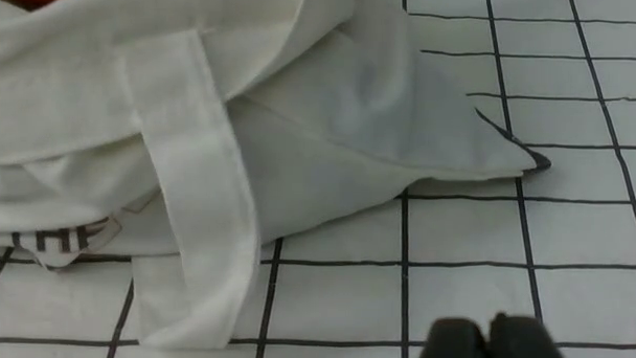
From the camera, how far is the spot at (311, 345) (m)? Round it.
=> around 0.34 m
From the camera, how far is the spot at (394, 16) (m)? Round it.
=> around 0.36 m
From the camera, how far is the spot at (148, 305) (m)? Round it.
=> around 0.35 m
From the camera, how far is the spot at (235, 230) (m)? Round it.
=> around 0.31 m
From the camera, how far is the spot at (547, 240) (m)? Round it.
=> around 0.38 m
